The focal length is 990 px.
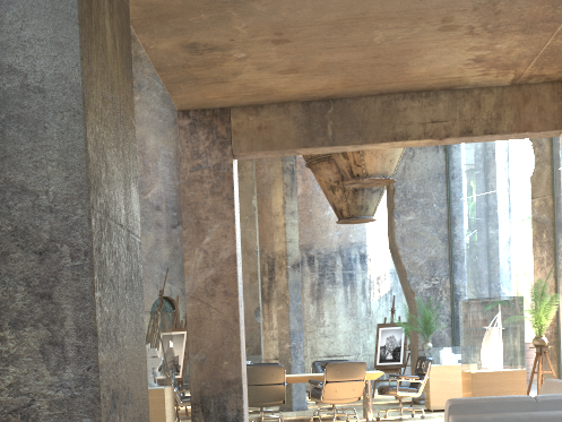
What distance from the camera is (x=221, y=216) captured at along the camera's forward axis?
37.8ft

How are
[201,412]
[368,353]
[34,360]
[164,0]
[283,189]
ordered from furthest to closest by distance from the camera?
[368,353] > [283,189] > [201,412] > [164,0] > [34,360]

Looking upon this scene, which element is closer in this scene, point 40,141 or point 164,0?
point 40,141

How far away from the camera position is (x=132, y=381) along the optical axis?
172 inches

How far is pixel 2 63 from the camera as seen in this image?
3.85 m

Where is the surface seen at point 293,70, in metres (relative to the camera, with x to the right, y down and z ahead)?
(0.11, -1.37, 10.42)

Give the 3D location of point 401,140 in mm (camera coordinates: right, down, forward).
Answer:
(1331, -745, 11564)

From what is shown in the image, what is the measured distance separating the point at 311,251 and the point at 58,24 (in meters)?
21.2

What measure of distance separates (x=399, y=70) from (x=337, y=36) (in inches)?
56.8

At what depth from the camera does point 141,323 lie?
4.71 metres

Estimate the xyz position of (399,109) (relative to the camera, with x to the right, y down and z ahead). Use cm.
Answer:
(130, -109, 1161)

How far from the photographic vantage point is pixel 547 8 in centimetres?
912

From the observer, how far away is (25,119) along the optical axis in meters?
3.81

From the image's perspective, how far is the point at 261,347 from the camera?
18.2 m

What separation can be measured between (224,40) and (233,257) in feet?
9.69

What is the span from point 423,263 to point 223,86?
7.96 meters

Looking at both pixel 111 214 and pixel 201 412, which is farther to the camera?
pixel 201 412

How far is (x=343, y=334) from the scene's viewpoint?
80.9 ft

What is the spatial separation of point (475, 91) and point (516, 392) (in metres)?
3.35

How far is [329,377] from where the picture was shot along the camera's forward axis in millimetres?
13262

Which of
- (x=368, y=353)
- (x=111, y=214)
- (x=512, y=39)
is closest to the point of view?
(x=111, y=214)

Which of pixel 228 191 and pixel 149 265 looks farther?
pixel 149 265

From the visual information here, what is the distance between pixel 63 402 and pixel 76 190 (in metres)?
0.80
